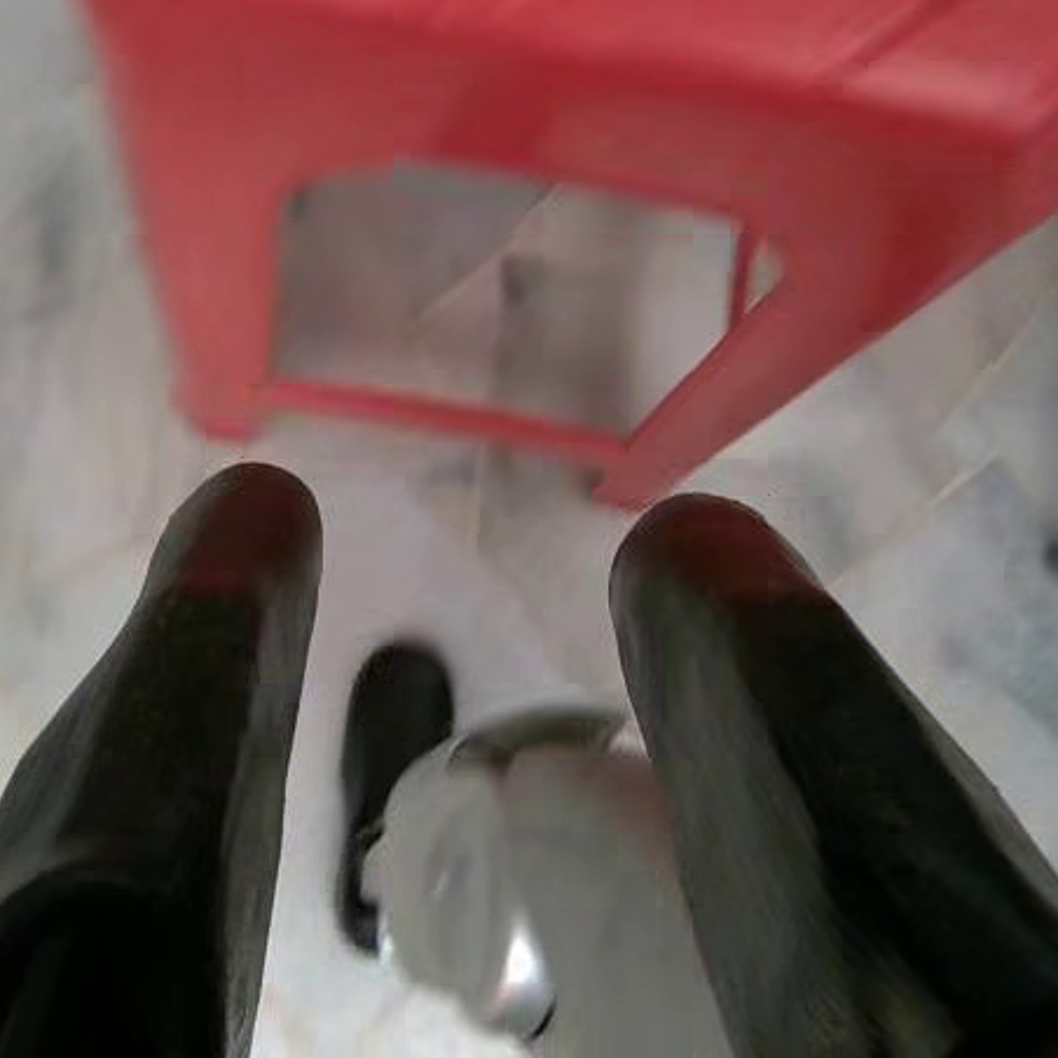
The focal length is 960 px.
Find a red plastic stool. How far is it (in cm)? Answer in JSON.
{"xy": [885, 111], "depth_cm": 22.3}
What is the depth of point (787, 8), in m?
0.22
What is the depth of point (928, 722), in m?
0.07
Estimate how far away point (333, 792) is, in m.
0.63
